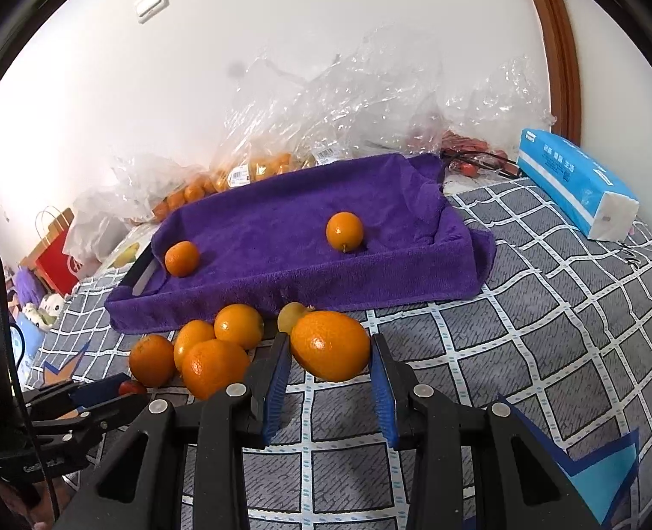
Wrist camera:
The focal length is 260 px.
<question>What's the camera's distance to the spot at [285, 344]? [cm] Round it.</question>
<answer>11 centimetres.</answer>
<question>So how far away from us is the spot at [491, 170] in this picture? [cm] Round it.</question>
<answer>28 centimetres.</answer>
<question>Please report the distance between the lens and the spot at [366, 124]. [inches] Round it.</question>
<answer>12 inches.</answer>
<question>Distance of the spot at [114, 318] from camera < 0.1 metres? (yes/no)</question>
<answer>No.</answer>
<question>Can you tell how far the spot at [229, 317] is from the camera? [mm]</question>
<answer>162 millimetres.</answer>
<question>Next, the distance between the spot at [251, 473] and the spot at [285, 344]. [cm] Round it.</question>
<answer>8 centimetres.</answer>
